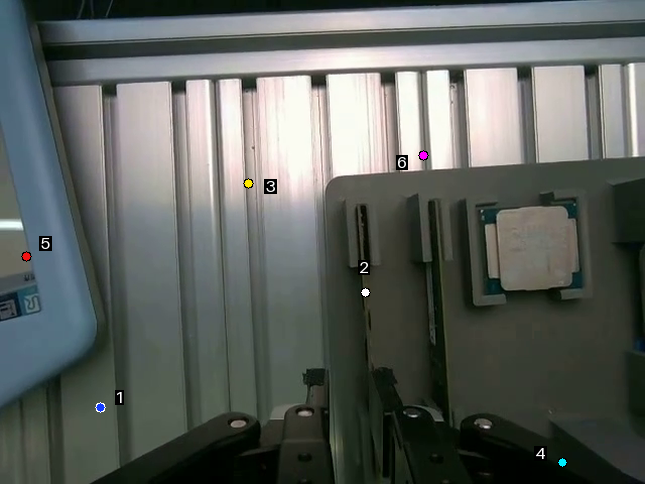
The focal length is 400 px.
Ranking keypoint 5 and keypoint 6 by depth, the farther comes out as keypoint 6.
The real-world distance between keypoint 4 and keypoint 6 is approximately 175 mm.
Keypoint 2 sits 202 mm from the camera.
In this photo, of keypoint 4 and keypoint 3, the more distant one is keypoint 3.
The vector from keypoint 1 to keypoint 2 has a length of 163 mm.
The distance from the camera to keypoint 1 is 222 mm.
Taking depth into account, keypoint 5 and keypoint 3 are 115 mm apart.
